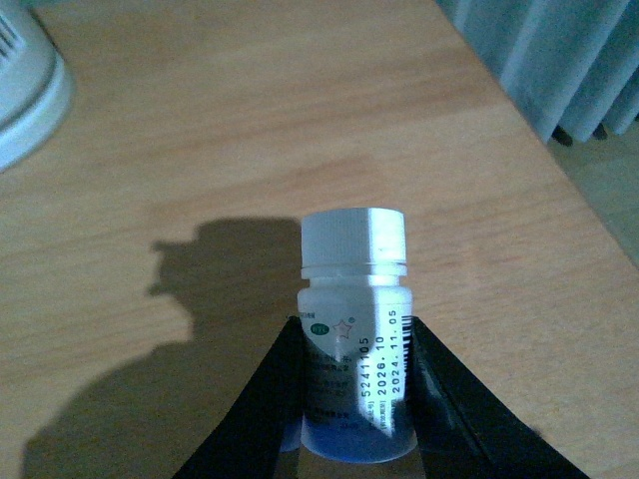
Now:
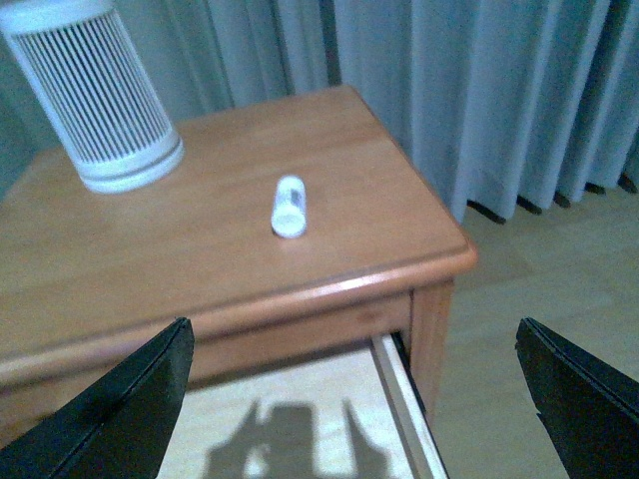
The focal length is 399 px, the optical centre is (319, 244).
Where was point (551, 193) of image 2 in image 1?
[603, 126]
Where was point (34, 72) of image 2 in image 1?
out of view
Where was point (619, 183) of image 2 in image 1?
out of view
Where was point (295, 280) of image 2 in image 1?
out of view
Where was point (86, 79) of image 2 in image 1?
out of view
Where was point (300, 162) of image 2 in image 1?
[323, 151]
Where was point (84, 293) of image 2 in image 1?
out of view
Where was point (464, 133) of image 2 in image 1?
[526, 41]
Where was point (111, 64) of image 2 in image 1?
out of view
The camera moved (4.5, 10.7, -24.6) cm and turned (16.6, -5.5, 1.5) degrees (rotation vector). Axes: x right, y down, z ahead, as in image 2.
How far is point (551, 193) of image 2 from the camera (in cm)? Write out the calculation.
In image 1: (603, 126)
Lens distortion: small
With the camera's turn undone = (603, 126) rotated by (-16.6, 5.5, -1.5) degrees = (648, 233)
Disparity in x = 648 - 551 = 97 px
Pixels from centre = 648 - 319 = 329 px
Depth = (focal length * move right - pixels from centre * move ahead) / disparity = (399 * 4.5 - 329 * (-24.6)) / 97 = (1795.5 - (-8093.4)) / 97 = 9888.9 / 97 = 101.9 cm
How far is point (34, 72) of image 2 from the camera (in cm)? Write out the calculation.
In image 1: out of view, so can't triangulate
Depth by eye ~ 38.9 cm
